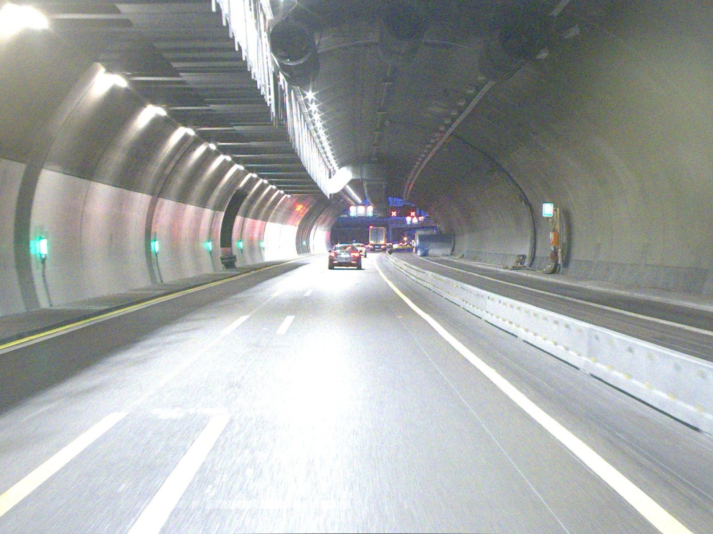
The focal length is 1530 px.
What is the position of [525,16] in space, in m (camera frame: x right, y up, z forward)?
(4.65, 6.85, 42.01)

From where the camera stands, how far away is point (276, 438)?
11.9 metres

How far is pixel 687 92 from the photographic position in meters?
39.0

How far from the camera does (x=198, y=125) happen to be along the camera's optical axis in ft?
156

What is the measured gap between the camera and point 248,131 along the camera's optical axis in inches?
1981

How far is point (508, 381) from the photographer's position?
17.0 m

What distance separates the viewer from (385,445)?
11.6 meters

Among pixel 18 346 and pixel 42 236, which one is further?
pixel 42 236

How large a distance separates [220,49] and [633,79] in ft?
57.1

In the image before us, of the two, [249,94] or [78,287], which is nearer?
[78,287]

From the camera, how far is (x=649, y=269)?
2072 inches

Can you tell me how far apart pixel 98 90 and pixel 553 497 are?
24.1 meters

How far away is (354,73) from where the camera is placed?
5831 cm

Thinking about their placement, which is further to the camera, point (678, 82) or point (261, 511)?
point (678, 82)

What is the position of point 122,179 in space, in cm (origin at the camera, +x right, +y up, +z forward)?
(-629, 235, 4100)

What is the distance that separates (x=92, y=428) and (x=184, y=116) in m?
32.3

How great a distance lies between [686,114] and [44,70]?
20.2 m

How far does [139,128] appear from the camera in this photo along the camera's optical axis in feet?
129

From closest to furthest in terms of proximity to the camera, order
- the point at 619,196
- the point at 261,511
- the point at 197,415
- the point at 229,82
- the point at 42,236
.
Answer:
the point at 261,511 → the point at 197,415 → the point at 42,236 → the point at 229,82 → the point at 619,196

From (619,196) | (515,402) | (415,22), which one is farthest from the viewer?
(619,196)

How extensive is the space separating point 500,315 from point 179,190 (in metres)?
26.4

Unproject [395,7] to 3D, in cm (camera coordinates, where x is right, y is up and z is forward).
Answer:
(111, 726, 4292)

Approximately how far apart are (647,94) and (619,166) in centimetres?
1269
